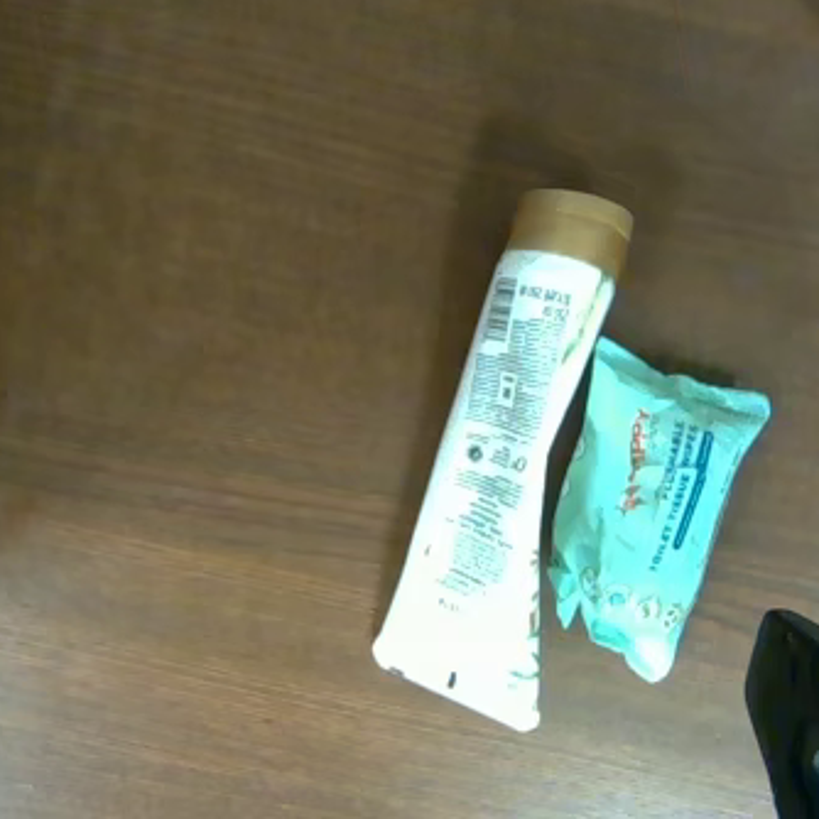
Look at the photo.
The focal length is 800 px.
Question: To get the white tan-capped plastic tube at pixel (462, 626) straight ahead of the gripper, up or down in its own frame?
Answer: It's down.

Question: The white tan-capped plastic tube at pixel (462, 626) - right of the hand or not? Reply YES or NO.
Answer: YES.

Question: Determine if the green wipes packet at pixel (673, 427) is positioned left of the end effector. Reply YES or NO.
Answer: NO.

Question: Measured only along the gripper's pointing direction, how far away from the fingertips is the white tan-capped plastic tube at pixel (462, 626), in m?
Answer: Looks like 0.176 m.

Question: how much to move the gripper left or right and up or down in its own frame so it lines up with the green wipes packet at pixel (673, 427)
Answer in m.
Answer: Go 0.125 m to the right and 0.086 m down.

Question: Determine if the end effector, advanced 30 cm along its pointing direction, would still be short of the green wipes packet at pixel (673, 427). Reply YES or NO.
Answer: NO.

